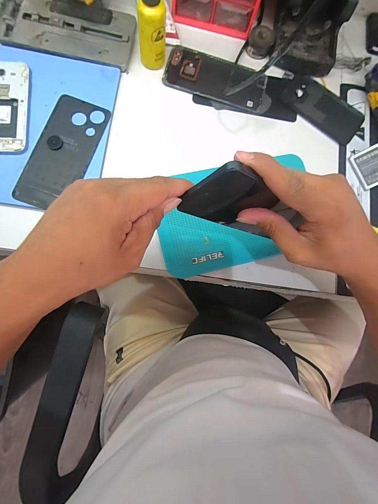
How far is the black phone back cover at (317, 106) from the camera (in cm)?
39.5
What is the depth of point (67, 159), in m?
0.332
